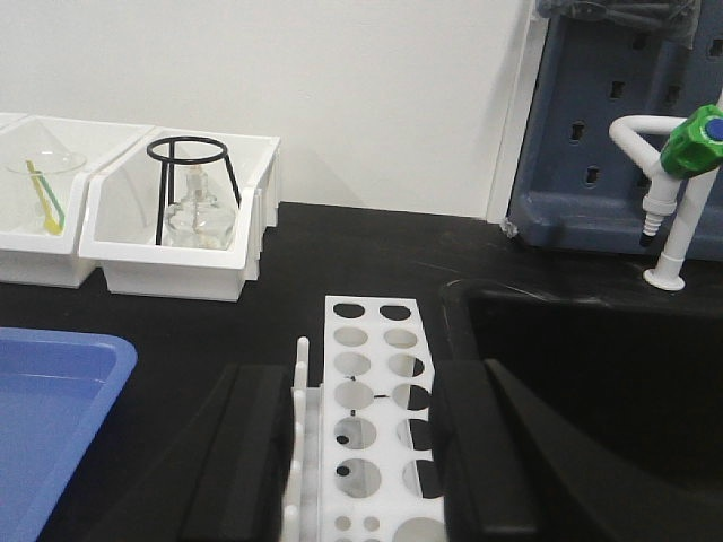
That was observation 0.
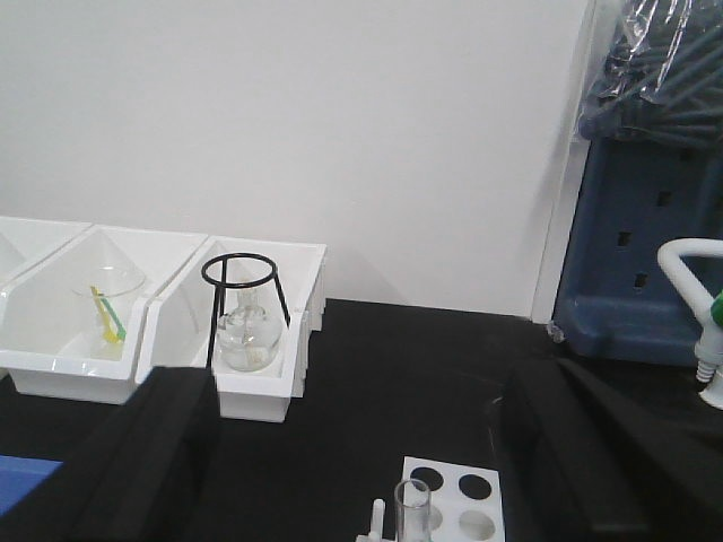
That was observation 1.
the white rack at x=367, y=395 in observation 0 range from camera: 32.5 centimetres.
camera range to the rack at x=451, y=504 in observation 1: 38.1 centimetres.
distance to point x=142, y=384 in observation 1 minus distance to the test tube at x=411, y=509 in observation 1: -26.8 centimetres.
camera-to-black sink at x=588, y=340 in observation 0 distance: 63.4 centimetres.
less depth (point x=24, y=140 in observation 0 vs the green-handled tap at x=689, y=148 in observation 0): The green-handled tap at x=689, y=148 in observation 0.
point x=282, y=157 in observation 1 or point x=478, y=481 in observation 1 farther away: Point x=282, y=157 in observation 1.
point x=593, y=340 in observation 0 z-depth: 63.4 centimetres.
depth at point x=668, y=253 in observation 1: 54.7 centimetres.
